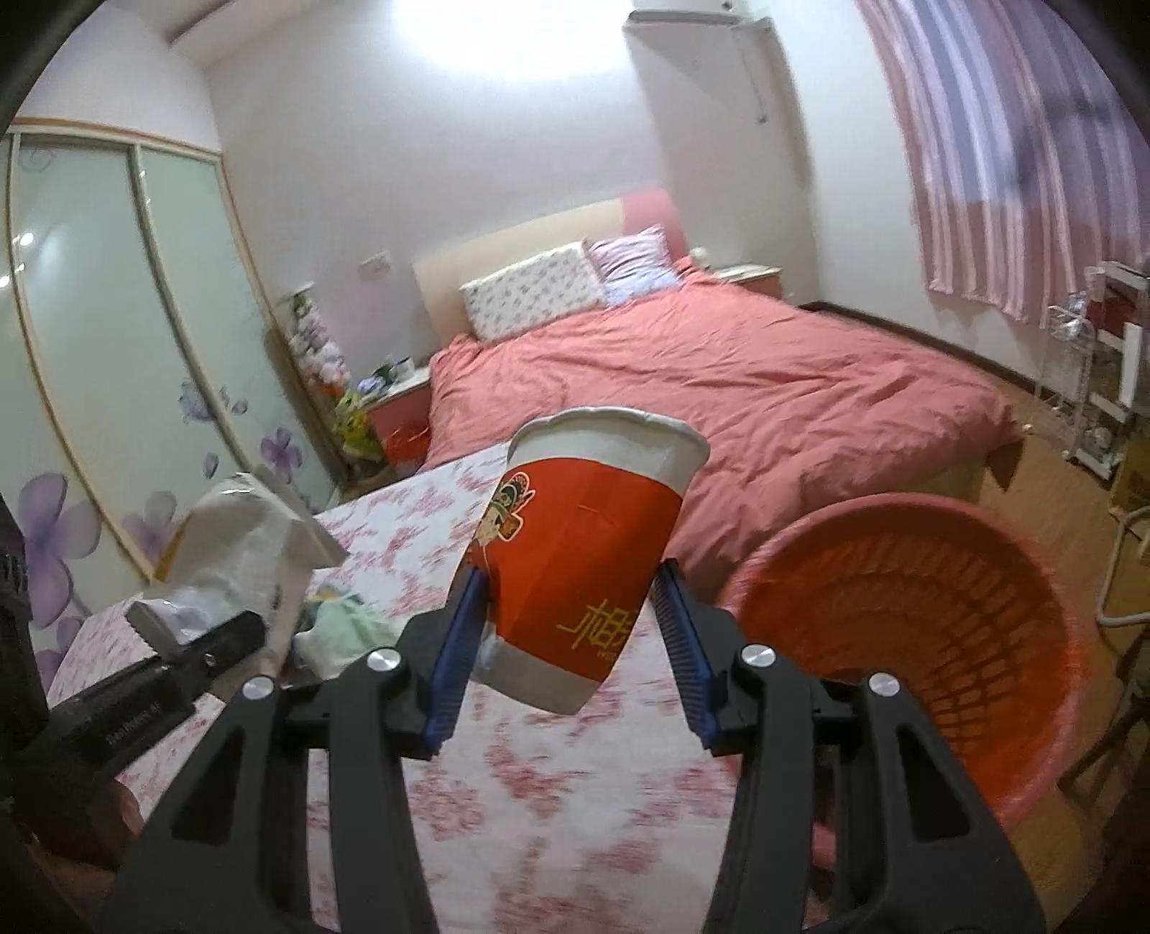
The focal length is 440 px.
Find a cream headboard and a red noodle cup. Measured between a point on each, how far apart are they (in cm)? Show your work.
Cream headboard: at (445, 270), depth ≈ 212.3 cm
Red noodle cup: at (573, 533), depth ≈ 10.9 cm
Offset in the image plane ≈ 127.4 cm
Depth offset = 212.3 - 10.9 = 201.4 cm
Straight-line distance = √(offset in the image plane² + depth offset²) = √(127.4² + 201.4²) = 238.3 cm
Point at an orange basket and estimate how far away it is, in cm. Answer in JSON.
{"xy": [920, 588], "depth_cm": 29.0}
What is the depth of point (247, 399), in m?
1.658
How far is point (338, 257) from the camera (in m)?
2.007
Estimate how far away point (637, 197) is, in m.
2.155
